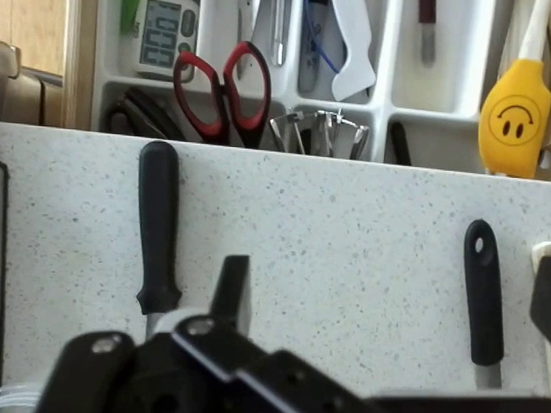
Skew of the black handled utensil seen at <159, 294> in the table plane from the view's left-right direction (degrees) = 90
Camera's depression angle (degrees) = 84
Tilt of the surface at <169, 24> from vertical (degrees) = 87
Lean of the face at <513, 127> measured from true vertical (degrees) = 76
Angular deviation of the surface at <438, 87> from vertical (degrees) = 87
